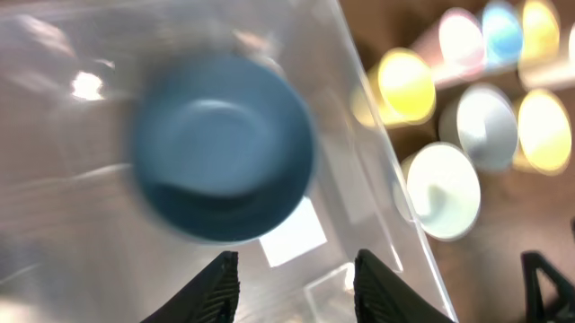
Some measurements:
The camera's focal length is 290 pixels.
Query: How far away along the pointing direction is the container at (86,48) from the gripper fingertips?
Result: 25.0 cm
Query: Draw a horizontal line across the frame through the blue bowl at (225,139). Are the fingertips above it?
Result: no
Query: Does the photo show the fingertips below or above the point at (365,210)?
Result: below
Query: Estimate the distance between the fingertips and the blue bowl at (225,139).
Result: 24.9 cm
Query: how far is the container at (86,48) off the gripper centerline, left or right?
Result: left by 21.0 cm
